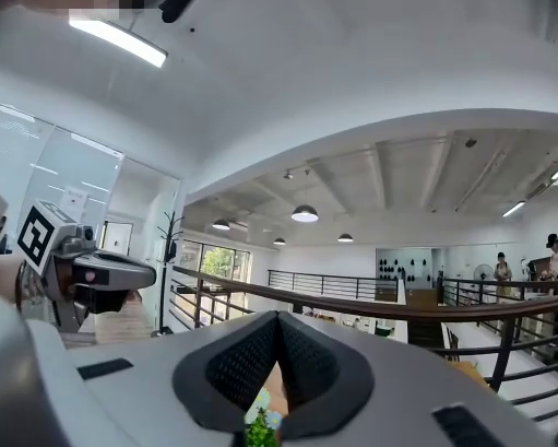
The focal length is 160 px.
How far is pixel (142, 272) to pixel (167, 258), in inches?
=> 91.2
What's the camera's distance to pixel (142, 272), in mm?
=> 170
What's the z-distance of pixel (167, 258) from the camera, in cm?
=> 199.9
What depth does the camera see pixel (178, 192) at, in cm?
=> 236.8
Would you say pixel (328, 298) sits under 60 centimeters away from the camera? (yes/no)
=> No.
